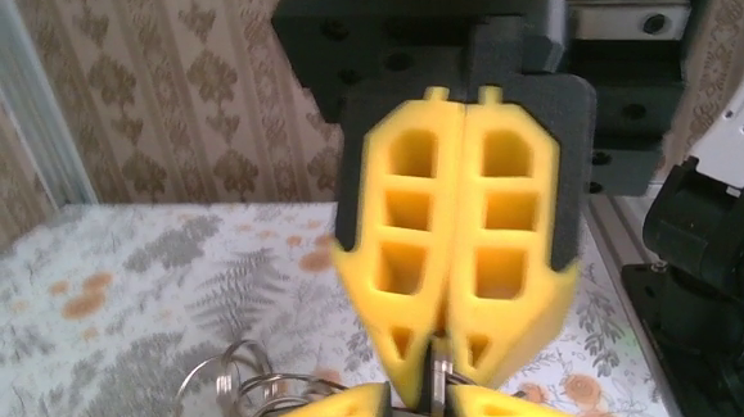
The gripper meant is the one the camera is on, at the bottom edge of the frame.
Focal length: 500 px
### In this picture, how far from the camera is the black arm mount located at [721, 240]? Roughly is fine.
325 mm

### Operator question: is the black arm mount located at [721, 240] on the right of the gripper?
yes

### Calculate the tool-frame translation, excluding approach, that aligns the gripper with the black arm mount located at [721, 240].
198 mm to the right; 81 mm down

